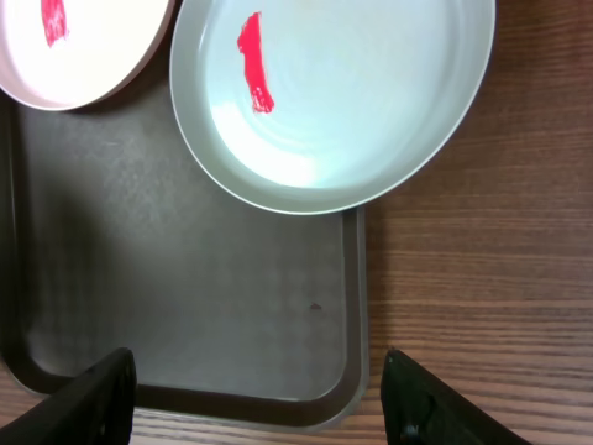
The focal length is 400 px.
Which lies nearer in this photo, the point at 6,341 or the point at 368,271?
the point at 368,271

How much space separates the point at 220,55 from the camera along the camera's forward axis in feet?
0.87

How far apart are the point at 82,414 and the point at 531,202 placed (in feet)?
0.80

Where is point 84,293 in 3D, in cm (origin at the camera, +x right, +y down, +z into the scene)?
(-16.8, 5.6, 30.2)

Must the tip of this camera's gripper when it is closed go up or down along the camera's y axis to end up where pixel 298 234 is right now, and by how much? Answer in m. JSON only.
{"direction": "up", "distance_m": 0.027}

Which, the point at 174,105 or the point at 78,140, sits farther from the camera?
the point at 78,140

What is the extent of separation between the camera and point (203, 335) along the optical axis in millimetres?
281

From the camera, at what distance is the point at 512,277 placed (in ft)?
0.78

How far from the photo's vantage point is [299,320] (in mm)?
266

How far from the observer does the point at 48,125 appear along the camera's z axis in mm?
305

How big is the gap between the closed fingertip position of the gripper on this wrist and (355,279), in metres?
0.17

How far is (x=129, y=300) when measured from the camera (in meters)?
0.29

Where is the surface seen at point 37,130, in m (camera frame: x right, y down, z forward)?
(-0.212, -0.075, 0.307)

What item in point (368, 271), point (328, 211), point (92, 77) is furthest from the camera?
point (92, 77)

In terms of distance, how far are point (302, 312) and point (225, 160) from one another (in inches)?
4.41

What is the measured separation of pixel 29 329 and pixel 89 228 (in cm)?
10.8

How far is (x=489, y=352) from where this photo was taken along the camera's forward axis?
24.2 cm

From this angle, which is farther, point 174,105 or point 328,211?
point 174,105

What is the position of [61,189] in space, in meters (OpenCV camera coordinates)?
(-0.189, -0.026, 0.304)

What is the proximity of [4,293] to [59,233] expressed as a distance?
7.1 centimetres

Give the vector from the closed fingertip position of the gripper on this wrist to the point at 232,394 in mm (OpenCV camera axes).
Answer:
(-36, 86, 183)

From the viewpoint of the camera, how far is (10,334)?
1.018 feet

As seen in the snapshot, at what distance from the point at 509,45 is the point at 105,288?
1.027 feet

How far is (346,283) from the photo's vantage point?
259mm

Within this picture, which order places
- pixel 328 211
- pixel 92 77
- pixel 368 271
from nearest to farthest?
pixel 328 211 → pixel 368 271 → pixel 92 77

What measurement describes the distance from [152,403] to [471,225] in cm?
24.8

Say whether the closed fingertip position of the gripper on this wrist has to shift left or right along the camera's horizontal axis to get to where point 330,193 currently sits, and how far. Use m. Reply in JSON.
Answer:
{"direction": "right", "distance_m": 0.029}
